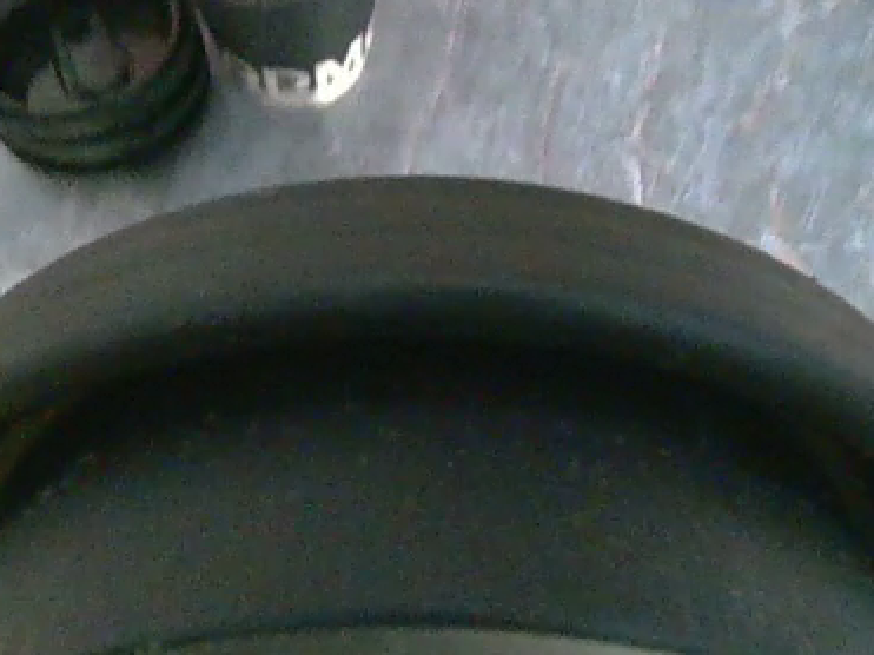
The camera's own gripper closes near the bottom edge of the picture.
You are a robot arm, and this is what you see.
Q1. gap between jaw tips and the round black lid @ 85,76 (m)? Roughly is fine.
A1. 0.32 meters

